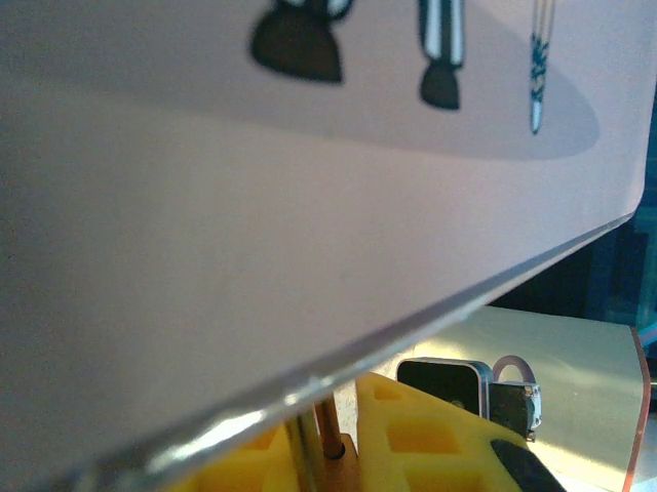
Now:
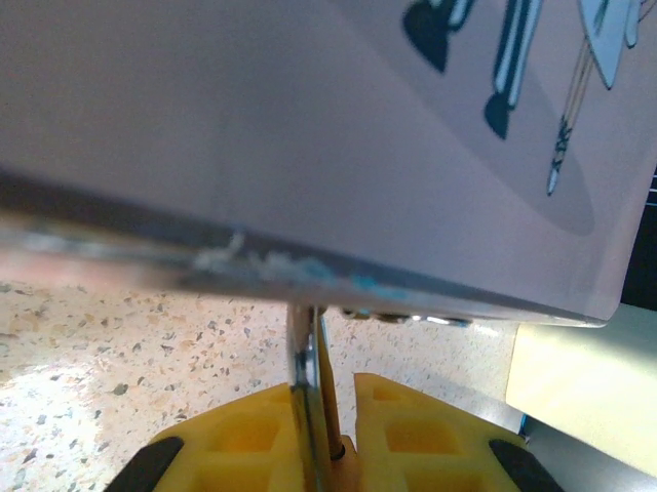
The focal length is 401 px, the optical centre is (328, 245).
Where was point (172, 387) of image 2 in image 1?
out of view
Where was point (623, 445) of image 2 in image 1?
hidden
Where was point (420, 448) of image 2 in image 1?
on the gripper
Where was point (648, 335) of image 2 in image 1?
[521, 337]
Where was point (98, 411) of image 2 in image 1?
out of view
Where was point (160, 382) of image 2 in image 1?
out of view
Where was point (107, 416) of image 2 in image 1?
out of view
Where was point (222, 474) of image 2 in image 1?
on the gripper
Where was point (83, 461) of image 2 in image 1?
out of view
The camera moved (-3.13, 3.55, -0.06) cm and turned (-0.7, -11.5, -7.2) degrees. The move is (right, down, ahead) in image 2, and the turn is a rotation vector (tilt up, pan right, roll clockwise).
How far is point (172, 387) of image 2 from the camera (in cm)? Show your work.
Match in image 1: out of view, so can't triangulate
Estimated depth ≈ 12.1 cm
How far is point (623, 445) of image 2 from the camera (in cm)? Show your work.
Match in image 1: hidden, so can't triangulate
Estimated depth ≈ 35.6 cm
